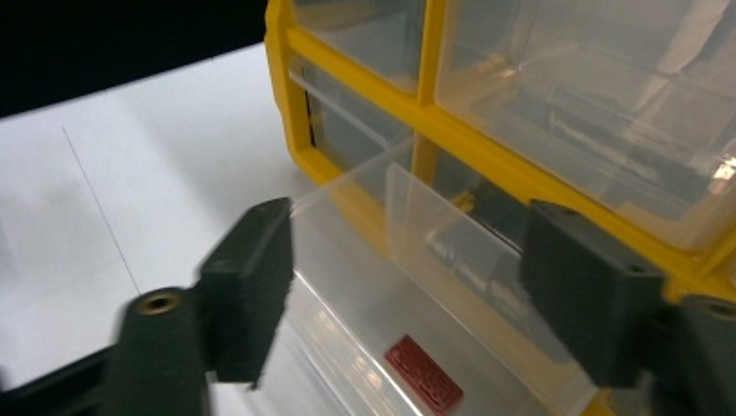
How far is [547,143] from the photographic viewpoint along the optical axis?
143mm

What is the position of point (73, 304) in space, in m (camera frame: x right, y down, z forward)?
(-0.184, 0.061, 0.246)

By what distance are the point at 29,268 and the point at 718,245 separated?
364 millimetres

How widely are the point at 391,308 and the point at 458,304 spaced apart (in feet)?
0.161

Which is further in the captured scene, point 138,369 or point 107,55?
point 107,55

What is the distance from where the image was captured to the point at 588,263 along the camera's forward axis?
77mm

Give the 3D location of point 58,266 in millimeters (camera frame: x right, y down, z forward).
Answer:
(-209, 40, 266)

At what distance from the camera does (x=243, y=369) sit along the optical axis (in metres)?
0.072

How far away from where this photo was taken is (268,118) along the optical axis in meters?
0.390

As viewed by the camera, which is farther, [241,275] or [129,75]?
[129,75]

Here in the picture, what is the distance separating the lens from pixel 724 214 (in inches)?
4.23

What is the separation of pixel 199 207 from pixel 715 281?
0.992 ft

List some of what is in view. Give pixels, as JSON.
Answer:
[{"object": "clear drawer", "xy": [415, 335]}]

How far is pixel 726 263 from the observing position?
0.110m

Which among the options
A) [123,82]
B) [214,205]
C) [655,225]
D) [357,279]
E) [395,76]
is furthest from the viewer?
[123,82]

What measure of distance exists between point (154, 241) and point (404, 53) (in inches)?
8.65

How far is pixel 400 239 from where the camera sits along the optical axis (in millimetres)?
215

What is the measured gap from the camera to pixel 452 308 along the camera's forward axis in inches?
8.52
